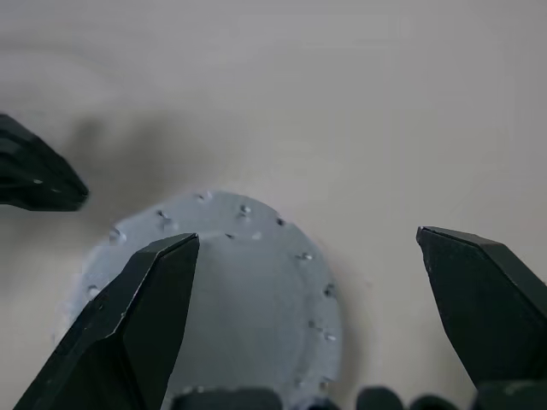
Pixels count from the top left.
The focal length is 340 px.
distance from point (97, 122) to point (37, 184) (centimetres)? ~8.8 centimeters
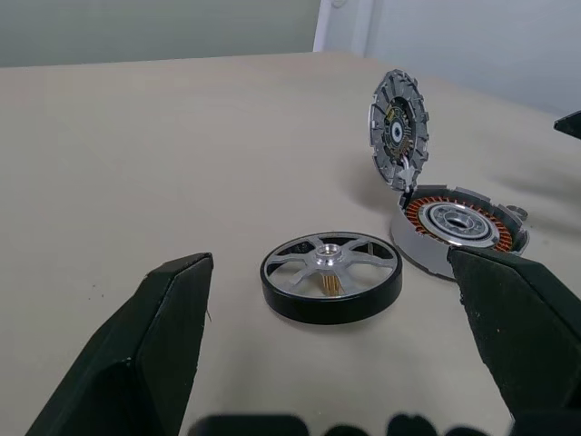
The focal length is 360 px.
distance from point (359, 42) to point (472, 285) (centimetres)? ~96.2 centimeters
